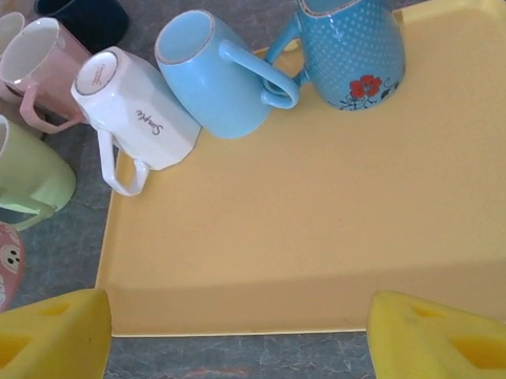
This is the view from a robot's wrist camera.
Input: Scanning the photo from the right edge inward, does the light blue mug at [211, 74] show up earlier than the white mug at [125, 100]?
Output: yes
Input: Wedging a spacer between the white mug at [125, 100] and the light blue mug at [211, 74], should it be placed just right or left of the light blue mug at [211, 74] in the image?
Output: left
